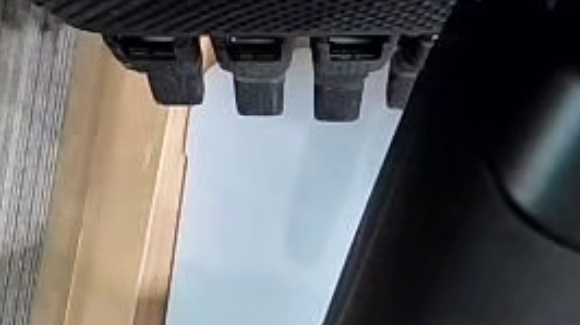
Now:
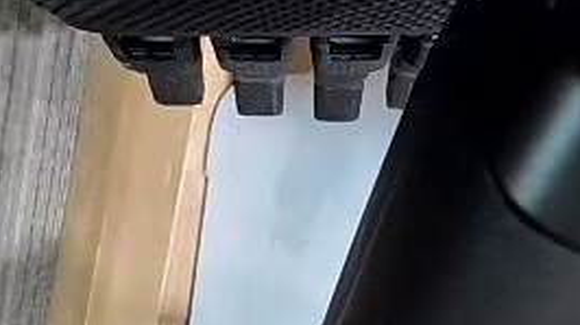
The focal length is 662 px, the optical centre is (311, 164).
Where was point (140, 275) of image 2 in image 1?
[121, 257]
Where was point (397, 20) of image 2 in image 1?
on the gripper
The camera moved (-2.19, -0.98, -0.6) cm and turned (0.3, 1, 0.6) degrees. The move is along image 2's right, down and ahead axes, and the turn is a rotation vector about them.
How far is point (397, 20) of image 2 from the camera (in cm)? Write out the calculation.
Match in image 1: it moves with the camera, so can't triangulate
Depth by eye ≈ 11.1 cm
